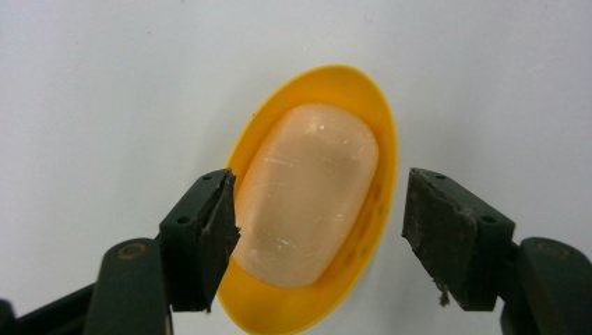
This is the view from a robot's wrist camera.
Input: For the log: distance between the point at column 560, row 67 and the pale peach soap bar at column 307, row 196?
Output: 17.8 cm
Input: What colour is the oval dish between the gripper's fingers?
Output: The oval dish is yellow.
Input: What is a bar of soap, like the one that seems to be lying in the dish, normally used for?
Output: It is normally used for washing hands or the body.
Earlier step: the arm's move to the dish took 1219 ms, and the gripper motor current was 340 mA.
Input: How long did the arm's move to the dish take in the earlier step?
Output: 1219 ms
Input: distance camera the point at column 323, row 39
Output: 19.1 cm
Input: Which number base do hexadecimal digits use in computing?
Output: Base 16
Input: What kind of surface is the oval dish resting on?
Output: It is resting on a plain white surface.
